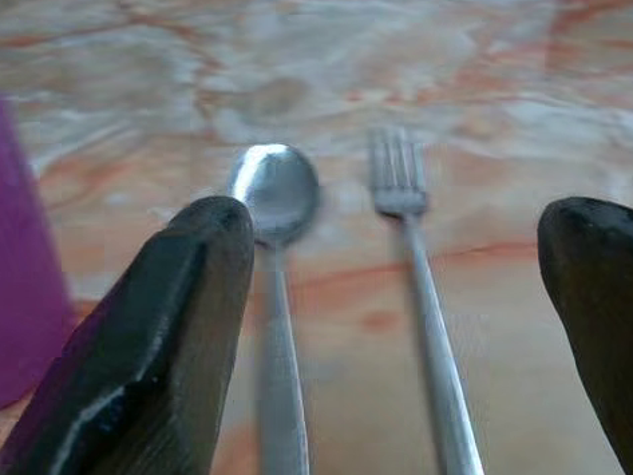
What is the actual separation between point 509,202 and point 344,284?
0.290 feet

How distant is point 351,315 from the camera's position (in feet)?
0.600

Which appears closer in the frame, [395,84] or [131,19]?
[395,84]

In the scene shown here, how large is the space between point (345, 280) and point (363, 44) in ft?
0.969

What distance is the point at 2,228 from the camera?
0.458ft

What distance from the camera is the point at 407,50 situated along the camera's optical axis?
0.420 meters

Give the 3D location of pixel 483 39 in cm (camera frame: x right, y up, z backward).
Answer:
(13.4, 15.9, -43.1)

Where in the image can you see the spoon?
[276,202]

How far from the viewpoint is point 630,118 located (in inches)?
11.65

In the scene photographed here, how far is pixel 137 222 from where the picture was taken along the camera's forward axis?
0.247 meters

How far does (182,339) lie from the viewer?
0.061m

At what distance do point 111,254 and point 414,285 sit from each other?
0.414ft

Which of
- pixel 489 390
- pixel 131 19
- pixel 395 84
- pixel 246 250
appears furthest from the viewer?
pixel 131 19

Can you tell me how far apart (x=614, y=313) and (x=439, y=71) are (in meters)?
0.332

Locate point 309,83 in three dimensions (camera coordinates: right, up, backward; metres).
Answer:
(-0.004, 0.107, -0.376)

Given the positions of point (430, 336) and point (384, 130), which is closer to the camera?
point (430, 336)

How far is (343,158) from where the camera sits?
277mm

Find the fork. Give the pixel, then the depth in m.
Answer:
(406, 217), 0.229 m

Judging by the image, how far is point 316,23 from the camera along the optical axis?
1.649 feet
